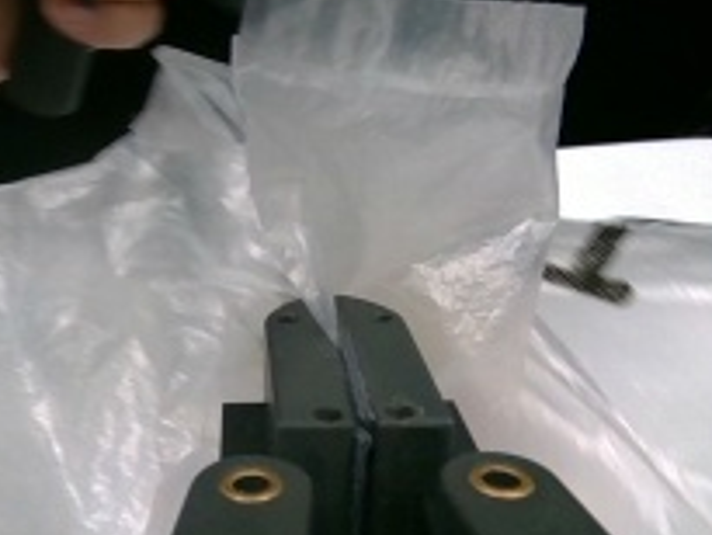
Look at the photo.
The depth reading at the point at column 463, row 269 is 14.7 cm.
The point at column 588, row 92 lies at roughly 141.7 cm from the camera.
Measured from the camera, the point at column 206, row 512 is 6.5 cm away.
